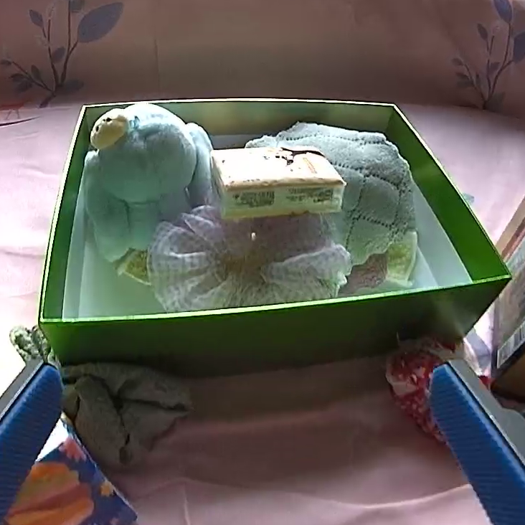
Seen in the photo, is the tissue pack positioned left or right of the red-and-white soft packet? left
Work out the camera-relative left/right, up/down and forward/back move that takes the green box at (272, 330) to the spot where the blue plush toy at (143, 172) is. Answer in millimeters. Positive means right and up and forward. (-78, 88, 44)
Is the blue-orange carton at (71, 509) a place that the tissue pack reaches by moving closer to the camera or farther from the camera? closer
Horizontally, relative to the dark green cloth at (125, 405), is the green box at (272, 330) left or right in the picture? right
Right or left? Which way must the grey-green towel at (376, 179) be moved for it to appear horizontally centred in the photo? left
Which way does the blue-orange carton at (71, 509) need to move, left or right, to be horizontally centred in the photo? right
